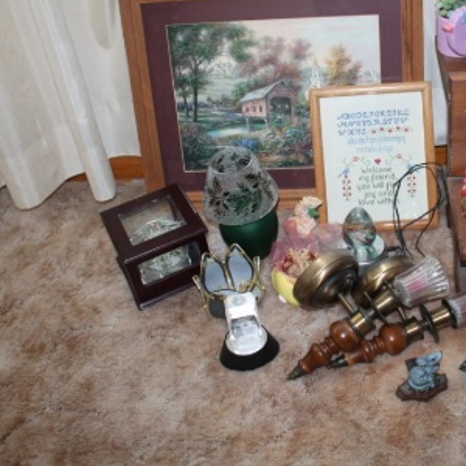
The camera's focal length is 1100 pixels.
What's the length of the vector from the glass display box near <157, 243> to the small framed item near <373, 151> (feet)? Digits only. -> 1.5
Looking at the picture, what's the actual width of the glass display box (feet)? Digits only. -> 0.6
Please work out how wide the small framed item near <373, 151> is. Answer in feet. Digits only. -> 0.8
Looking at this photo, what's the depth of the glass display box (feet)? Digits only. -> 6.7
